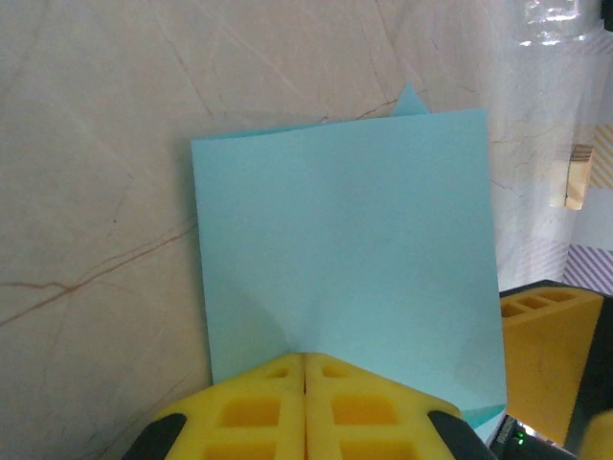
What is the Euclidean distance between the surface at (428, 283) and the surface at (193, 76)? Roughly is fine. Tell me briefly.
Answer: Around 3 inches.
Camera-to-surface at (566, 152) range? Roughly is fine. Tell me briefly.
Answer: Somewhere near 13 inches.
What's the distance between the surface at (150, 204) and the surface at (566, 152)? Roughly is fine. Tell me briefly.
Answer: Around 15 inches, point to point.
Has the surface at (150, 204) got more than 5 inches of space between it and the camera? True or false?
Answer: false
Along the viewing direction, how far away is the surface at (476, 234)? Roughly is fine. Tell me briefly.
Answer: 4 inches or so.
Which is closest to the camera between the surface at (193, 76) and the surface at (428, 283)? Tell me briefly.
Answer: the surface at (193, 76)
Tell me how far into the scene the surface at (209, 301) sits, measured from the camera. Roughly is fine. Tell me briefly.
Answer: Roughly 3 inches from the viewpoint.
